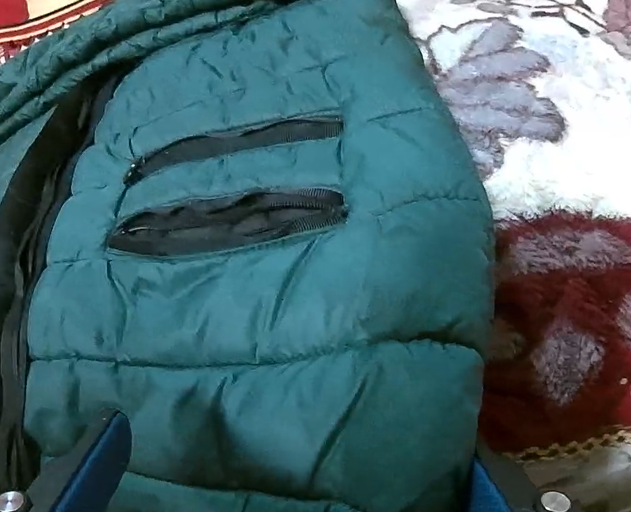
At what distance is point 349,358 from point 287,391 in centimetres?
2.1

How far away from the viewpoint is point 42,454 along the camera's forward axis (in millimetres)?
152

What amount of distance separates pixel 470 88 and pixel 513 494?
0.619 ft

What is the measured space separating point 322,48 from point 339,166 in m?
0.09

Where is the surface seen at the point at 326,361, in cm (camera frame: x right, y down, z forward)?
(0.3, 2.9, 11.5)

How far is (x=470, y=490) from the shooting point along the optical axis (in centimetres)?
8.5

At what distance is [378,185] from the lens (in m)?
0.14

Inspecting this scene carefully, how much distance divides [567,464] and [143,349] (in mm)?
165

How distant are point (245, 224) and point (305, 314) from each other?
47 mm

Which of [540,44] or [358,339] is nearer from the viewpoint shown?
[358,339]

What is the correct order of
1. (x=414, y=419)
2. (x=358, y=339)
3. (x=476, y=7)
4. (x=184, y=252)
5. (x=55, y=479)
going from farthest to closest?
(x=476, y=7), (x=184, y=252), (x=358, y=339), (x=414, y=419), (x=55, y=479)

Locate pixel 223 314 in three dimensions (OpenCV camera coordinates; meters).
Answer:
(-0.031, 0.020, 0.137)

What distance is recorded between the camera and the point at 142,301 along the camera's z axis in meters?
0.15

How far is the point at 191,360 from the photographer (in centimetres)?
13.6

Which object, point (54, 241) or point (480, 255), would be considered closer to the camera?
point (480, 255)

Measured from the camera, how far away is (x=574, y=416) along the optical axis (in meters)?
0.12

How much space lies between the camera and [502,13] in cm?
23.9

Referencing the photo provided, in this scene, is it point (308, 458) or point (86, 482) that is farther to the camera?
point (308, 458)

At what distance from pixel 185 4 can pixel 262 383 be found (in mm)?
280

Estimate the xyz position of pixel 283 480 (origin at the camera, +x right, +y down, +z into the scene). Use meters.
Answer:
(-0.008, 0.061, 0.102)

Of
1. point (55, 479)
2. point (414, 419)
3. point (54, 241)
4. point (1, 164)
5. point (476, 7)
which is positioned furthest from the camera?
point (1, 164)

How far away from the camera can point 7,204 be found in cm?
21.6

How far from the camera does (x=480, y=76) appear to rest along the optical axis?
198mm
